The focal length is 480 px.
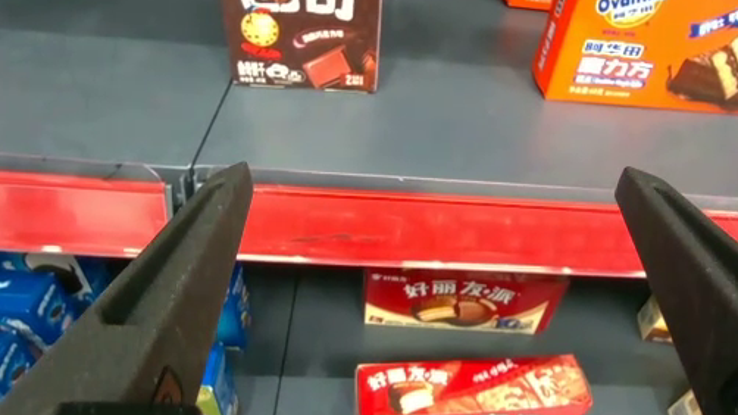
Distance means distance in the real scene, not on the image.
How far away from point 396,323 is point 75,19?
48.8cm

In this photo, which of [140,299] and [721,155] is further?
[721,155]

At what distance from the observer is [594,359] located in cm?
63.3

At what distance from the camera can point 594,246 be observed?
0.259m

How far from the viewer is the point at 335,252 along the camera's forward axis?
0.867 ft

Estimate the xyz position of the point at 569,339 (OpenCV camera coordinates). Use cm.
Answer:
(27.8, 18.2, 65.2)

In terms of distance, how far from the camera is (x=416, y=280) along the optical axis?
0.597 m

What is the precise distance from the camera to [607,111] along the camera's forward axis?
31.3 centimetres

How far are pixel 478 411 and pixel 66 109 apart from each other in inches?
16.65

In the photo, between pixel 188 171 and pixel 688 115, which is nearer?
pixel 188 171

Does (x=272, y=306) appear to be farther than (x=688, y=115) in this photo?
Yes

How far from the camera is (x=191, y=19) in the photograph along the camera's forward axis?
37.3 centimetres

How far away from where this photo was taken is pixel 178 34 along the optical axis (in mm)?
354

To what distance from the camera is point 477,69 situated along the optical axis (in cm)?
34.5

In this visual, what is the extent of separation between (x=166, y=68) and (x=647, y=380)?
0.659 meters

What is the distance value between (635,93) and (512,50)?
0.102 m

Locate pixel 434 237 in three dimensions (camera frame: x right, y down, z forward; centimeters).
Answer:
(3.6, 1.6, 25.9)

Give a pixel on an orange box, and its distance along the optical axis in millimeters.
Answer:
[700,19], 277 millimeters
